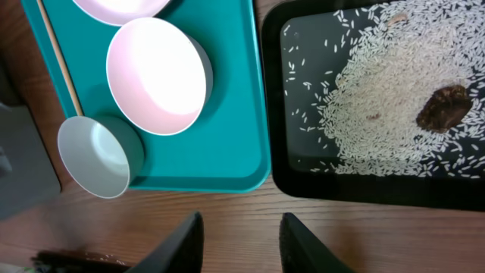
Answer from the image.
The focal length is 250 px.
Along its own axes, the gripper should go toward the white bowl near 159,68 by ten centimetres to the left and two centimetres up.
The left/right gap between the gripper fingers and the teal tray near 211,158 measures four centimetres to the left.
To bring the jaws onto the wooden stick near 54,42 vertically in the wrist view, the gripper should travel five centimetres up.
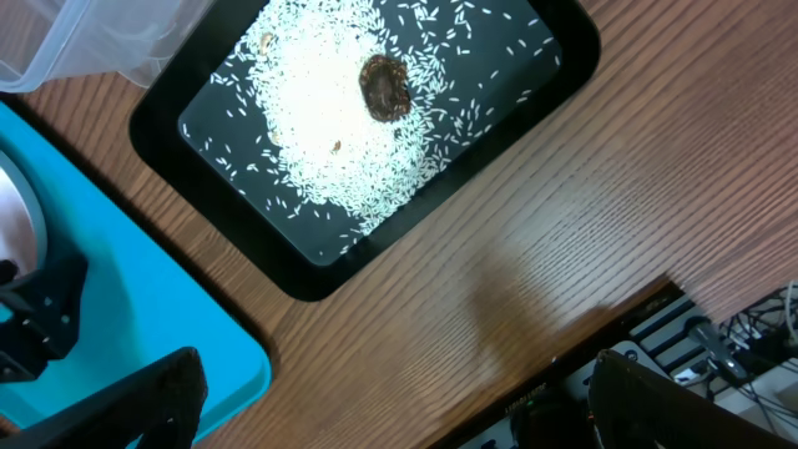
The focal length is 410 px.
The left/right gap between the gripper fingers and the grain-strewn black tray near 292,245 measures nine centimetres to the left.
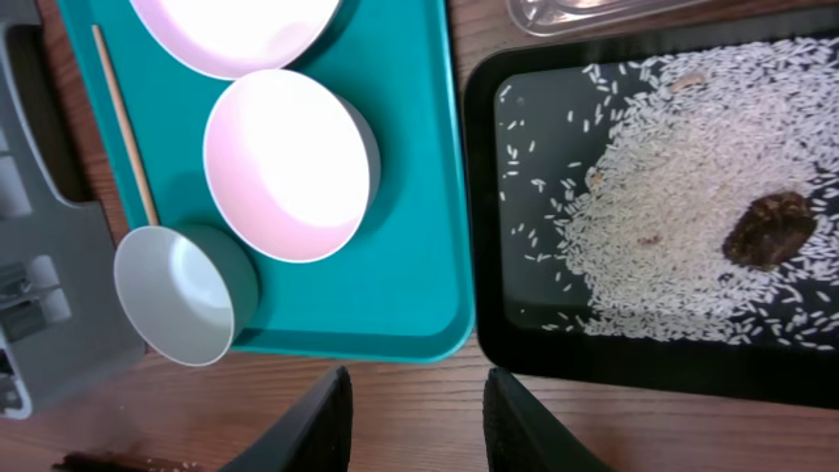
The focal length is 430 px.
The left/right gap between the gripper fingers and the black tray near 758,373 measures nineteen centimetres to the right.
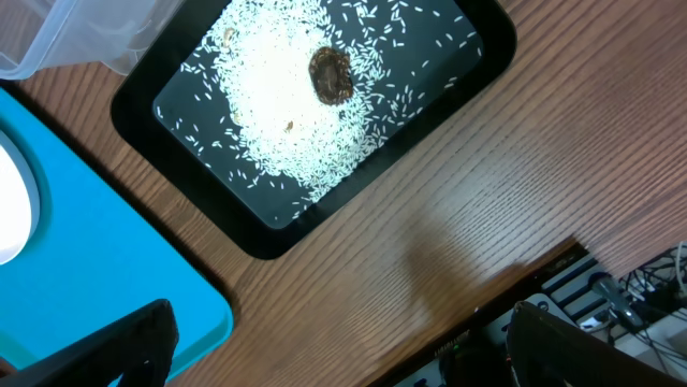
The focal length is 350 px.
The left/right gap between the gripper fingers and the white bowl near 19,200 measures thirty-three centimetres to the left.
